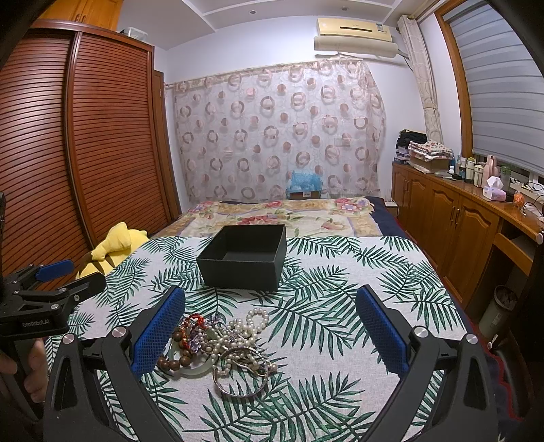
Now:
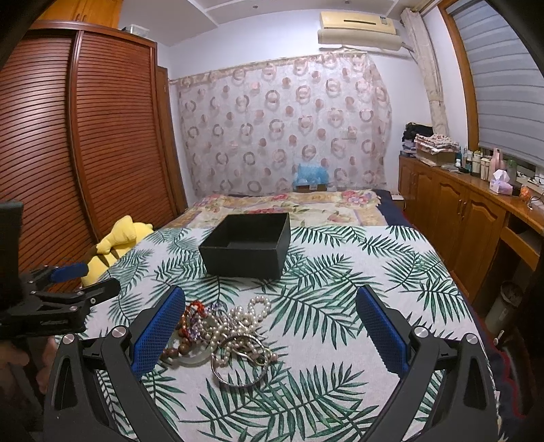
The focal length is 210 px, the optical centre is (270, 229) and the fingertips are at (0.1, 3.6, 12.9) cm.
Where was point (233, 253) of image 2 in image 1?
[230, 265]
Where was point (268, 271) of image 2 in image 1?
[265, 282]
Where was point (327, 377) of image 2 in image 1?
[325, 386]
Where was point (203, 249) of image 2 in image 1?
[201, 260]
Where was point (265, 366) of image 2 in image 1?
[265, 376]
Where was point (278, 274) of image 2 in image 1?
[275, 286]
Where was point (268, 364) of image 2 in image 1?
[268, 374]
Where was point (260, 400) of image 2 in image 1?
[262, 409]
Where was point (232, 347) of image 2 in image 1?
[233, 359]
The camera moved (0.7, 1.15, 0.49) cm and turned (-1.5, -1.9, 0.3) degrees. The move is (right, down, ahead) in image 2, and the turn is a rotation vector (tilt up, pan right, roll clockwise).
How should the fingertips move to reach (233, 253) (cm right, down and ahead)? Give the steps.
Match in image 1: (230, 265)
Lens distortion: small
Corrected for the turn = (230, 265) rotated by (1.5, 1.9, -0.3) degrees = (237, 259)
Parallax in y = 259 - 253 = 6 px, too small to triangulate
Estimated depth ≈ 30.6 cm
Right of the camera = (x - centre x) * depth / focal length = (233 - 270) * 30.6 / 210 = -5.4 cm
Down from the camera = (y - centre y) * depth / focal length = (253 - 229) * 30.6 / 210 = 3.5 cm
Offset = (right, down, depth) - fingertips = (-5.4, 3.5, 30.6) - (0.1, 3.6, 12.9) = (-5.5, -0.1, 17.7) cm
Would closing now pinch that exact spot? no
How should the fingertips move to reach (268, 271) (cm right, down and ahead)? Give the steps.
Match in image 1: (265, 282)
Lens distortion: small
Corrected for the turn = (265, 282) rotated by (1.5, 1.9, -0.3) degrees = (272, 276)
Parallax in y = 276 - 271 = 5 px, too small to triangulate
Estimated depth ≈ 31.0 cm
Right of the camera = (x - centre x) * depth / focal length = (268 - 270) * 31.0 / 210 = -0.3 cm
Down from the camera = (y - centre y) * depth / focal length = (271 - 229) * 31.0 / 210 = 6.2 cm
Offset = (right, down, depth) - fingertips = (-0.3, 6.2, 31.0) - (0.1, 3.6, 12.9) = (-0.4, 2.6, 18.1) cm
Would closing now pinch that exact spot? no
